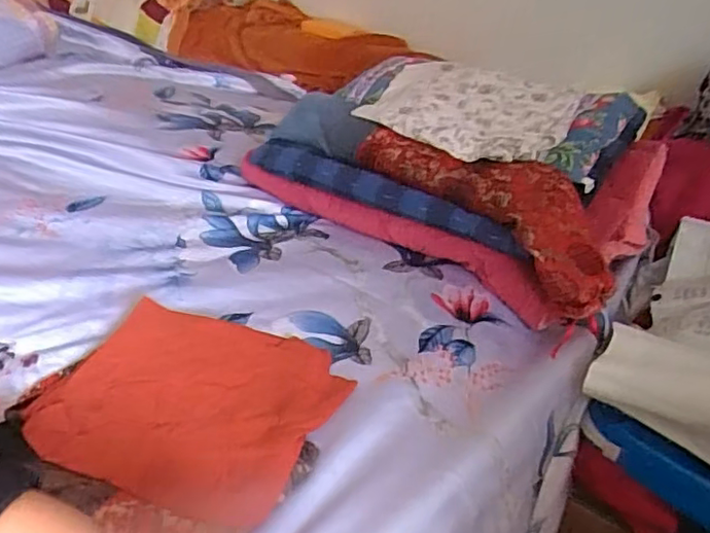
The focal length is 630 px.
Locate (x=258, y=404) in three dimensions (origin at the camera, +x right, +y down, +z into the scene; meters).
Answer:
(-0.093, 0.134, 0.613)

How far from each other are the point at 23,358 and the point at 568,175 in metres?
0.67

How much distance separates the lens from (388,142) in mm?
853

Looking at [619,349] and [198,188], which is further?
[198,188]

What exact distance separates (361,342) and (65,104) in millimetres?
822

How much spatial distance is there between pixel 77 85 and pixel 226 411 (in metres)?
0.91

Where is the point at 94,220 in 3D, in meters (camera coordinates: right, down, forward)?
(-0.379, -0.067, 0.916)

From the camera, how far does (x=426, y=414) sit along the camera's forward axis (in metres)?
0.64

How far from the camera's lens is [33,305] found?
77.1 centimetres

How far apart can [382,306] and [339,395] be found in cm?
14.6

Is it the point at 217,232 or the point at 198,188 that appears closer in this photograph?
the point at 217,232

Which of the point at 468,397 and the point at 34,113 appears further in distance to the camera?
the point at 34,113

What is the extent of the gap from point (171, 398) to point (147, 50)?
1.05 meters

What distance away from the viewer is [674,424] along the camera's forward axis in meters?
0.63

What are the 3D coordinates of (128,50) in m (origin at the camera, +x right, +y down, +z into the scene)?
(-0.510, -0.484, 1.418)

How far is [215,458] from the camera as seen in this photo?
563 millimetres

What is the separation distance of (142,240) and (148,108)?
1.368ft

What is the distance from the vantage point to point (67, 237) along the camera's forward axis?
887mm

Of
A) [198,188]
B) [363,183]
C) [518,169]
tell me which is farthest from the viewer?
[198,188]

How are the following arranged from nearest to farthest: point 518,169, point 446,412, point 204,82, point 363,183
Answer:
point 446,412, point 518,169, point 363,183, point 204,82

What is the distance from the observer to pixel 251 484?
0.54 metres

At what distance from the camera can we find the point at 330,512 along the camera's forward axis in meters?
0.54

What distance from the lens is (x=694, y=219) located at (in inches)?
33.74
